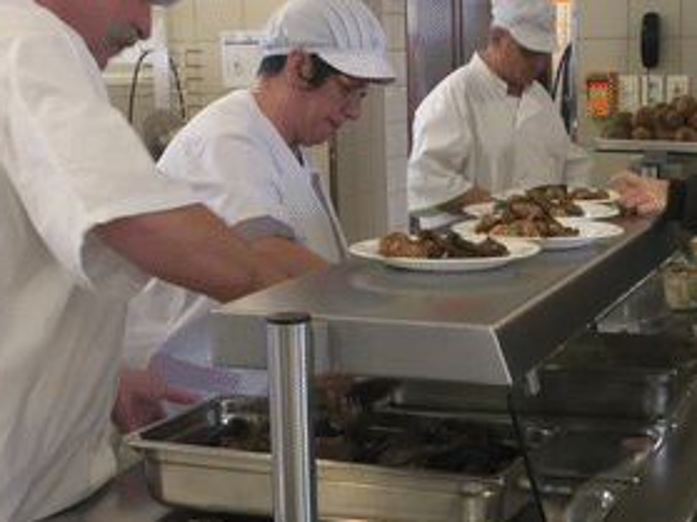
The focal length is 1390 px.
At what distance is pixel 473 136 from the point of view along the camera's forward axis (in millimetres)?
4996

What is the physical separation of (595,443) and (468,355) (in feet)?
2.06

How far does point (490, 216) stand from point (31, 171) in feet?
2.87

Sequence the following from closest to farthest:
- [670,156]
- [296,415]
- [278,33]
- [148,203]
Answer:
[296,415] → [148,203] → [278,33] → [670,156]

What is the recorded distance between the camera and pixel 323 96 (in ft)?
9.19

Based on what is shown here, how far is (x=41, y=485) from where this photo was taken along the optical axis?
1963 millimetres

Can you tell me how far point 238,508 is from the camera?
1809 mm

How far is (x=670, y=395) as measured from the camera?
7.84 ft

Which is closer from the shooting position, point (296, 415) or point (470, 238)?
point (296, 415)

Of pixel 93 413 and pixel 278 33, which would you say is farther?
pixel 278 33

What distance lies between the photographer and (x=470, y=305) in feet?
5.07

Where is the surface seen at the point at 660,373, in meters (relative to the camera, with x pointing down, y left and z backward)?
(0.19, -0.54, -2.36)

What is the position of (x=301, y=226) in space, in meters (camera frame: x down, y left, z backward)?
(-0.07, 0.09, -2.80)

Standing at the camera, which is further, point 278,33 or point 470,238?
point 278,33

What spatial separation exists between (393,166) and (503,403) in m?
5.48

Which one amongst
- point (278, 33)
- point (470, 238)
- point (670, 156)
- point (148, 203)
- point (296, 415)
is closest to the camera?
point (296, 415)

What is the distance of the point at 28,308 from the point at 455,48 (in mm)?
6038

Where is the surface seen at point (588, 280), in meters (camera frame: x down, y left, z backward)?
(0.03, -0.32, -1.86)

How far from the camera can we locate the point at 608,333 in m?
2.15

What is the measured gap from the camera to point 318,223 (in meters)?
2.85

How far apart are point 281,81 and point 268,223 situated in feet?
1.11

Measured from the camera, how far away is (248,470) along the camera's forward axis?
5.85 feet

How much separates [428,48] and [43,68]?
570 centimetres
